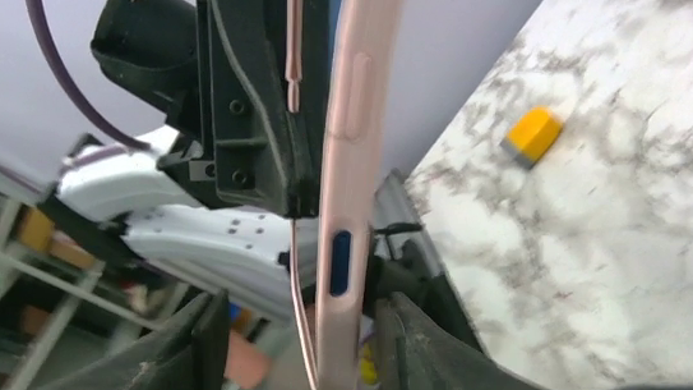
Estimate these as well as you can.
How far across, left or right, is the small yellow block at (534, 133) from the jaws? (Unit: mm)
196 to the right
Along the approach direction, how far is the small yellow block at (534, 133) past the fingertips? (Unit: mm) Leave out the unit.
283
